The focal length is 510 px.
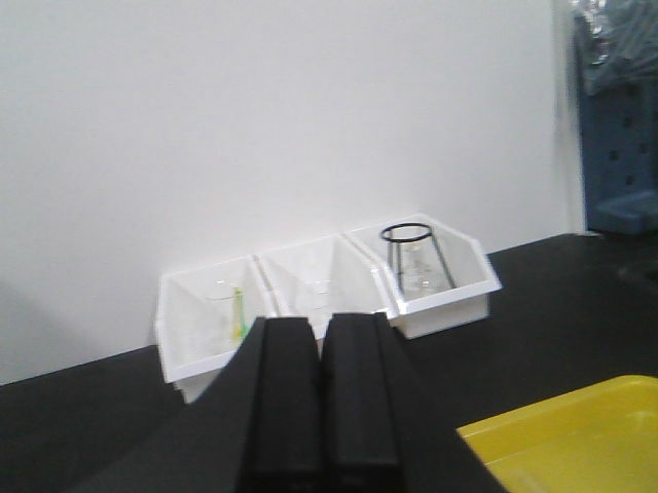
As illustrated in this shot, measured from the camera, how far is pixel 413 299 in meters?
0.773

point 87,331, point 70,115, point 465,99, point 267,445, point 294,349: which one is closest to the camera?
point 267,445

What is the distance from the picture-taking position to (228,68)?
769mm

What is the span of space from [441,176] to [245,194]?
0.352 meters

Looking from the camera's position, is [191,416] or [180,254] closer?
[191,416]

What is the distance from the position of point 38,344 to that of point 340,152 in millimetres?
567

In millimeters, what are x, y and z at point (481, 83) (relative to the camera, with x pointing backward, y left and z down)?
(-888, -282, -246)

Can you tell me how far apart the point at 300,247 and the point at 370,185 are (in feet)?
0.530

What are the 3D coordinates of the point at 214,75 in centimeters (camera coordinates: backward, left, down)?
(-76.6, 15.8, -22.6)

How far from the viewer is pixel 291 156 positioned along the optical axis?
0.828 m

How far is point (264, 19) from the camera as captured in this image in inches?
30.16

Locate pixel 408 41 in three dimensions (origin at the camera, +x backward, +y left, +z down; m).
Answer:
(-0.835, -0.146, -0.301)

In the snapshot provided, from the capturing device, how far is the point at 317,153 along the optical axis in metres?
0.839

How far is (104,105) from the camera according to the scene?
73.7 centimetres

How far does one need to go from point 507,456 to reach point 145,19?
0.708 metres

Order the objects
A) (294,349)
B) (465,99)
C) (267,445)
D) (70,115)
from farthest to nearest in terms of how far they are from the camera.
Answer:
1. (465,99)
2. (70,115)
3. (294,349)
4. (267,445)

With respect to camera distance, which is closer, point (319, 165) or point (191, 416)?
point (191, 416)

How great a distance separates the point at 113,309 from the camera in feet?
2.664

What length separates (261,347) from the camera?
0.336ft

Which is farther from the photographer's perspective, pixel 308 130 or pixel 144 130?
pixel 308 130

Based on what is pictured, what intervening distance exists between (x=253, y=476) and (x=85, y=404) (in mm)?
739

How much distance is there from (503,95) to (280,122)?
40.4 centimetres

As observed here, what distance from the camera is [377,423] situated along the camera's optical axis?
80mm
